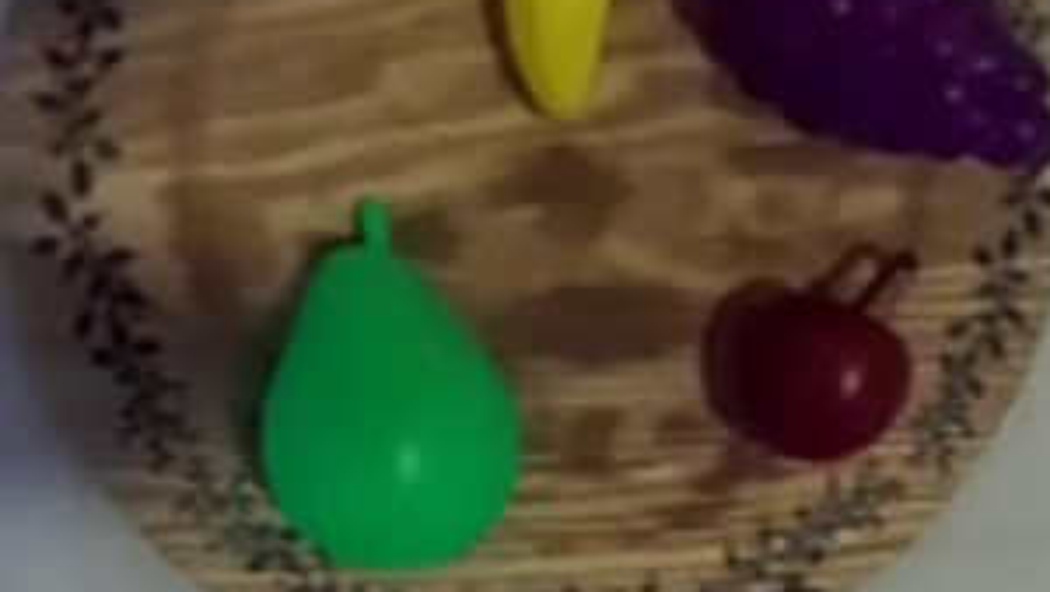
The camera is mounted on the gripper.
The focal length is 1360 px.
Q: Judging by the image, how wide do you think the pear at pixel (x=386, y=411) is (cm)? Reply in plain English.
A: The pear at pixel (x=386, y=411) has a width of 6.7 centimetres.
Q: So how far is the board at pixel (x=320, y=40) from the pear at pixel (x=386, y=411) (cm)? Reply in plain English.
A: The 3D distance between the board at pixel (x=320, y=40) and the pear at pixel (x=386, y=411) comes to 11.4 centimetres.
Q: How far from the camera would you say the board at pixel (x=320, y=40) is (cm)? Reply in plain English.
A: Looking through the camera, the board at pixel (x=320, y=40) is about 36.6 centimetres away.
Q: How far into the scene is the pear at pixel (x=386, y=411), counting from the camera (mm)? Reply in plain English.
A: The range from the camera to the pear at pixel (x=386, y=411) is 336 millimetres.
